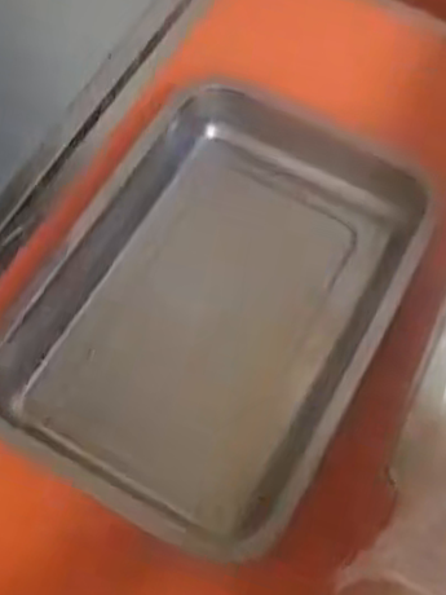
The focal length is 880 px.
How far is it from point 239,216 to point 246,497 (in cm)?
18.1

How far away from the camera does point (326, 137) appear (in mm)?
667

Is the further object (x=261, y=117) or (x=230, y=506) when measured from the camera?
(x=261, y=117)

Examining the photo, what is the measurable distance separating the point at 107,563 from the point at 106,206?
0.235 meters

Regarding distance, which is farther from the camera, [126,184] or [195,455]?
[126,184]

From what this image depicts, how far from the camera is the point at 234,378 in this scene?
0.579 m

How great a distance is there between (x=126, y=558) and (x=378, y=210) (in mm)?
307

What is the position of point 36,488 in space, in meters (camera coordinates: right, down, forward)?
(-0.115, 0.117, 0.557)

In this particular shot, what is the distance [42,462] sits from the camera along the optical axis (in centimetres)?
56.3

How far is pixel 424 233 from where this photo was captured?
23.66 inches

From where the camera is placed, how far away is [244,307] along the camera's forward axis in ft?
1.919

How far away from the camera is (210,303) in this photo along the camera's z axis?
58.4 centimetres

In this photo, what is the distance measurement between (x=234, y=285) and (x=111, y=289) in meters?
0.091

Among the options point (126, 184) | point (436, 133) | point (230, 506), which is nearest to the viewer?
point (230, 506)

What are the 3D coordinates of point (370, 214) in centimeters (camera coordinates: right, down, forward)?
(11.1, -6.4, 66.5)

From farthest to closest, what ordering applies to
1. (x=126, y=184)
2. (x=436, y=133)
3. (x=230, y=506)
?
(x=436, y=133)
(x=126, y=184)
(x=230, y=506)

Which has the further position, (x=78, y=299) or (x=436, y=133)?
(x=436, y=133)

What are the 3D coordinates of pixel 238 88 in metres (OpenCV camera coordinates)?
(0.012, -0.159, 0.658)

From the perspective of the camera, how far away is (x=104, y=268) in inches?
24.36

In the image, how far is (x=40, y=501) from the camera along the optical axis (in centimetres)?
55.6

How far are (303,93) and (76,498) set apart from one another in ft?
1.183

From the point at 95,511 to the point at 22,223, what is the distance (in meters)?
0.214

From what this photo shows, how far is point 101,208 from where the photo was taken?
616mm
